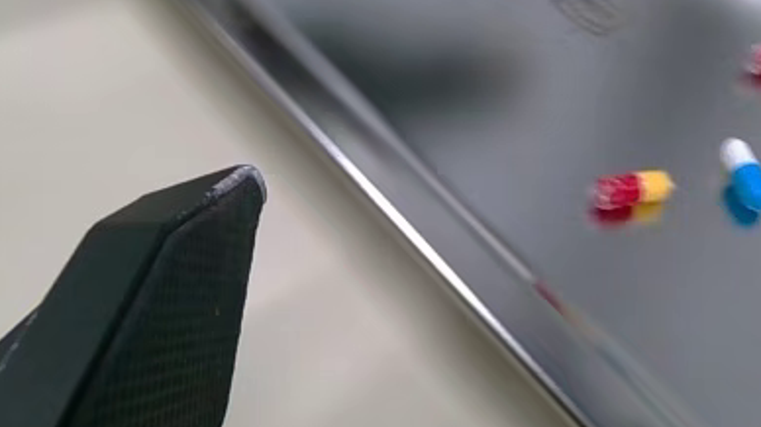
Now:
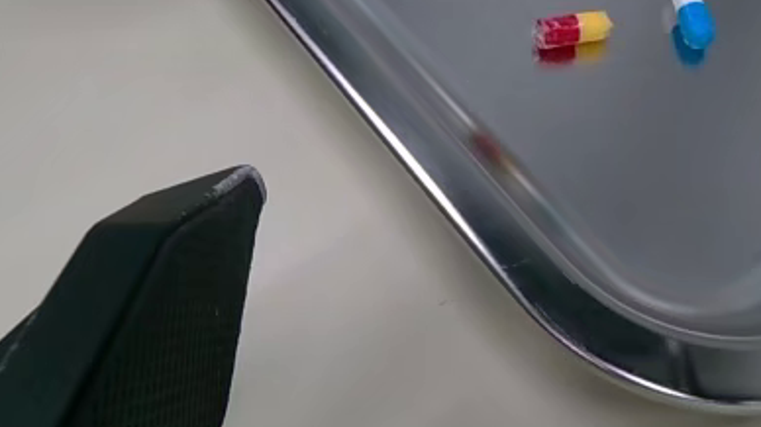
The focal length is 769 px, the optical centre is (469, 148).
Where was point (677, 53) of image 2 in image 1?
[731, 214]
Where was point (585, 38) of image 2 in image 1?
[645, 198]
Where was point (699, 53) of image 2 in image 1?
[754, 215]
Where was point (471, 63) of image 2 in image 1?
[527, 221]
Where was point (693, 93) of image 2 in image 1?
[757, 256]
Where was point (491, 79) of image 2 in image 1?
[549, 239]
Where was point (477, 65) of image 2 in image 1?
[533, 224]
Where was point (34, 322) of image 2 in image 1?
on the gripper
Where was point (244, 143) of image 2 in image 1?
[281, 310]
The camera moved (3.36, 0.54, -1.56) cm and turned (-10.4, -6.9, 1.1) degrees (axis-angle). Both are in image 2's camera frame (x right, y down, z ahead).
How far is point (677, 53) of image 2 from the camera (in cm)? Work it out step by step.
In image 1: (731, 214)
Lens distortion: small
Without the rotation = (731, 214) rotated by (10.4, 6.9, -1.1) degrees = (840, 67)
Parallax in x = 840 - 677 = 163 px
Pixels from centre = 840 - 469 = 371 px
Depth = (focal length × move right - pixels from centre × move ahead) / parallax = (769 × 3.36 - 371 × (-1.56)) / 163 = (2583.84 - (-578.76)) / 163 = 3162.6 / 163 = 19.4 cm
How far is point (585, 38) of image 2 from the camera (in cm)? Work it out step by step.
In image 1: (645, 198)
Lens distortion: small
Without the rotation = (645, 198) rotated by (10.4, 6.9, -1.1) degrees = (747, 53)
Parallax in x = 747 - 585 = 162 px
Pixels from centre = 747 - 469 = 278 px
Depth = (focal length × move right - pixels from centre × move ahead) / parallax = (769 × 3.36 - 278 × (-1.56)) / 162 = (2583.84 - (-433.68)) / 162 = 3017.52 / 162 = 18.6 cm
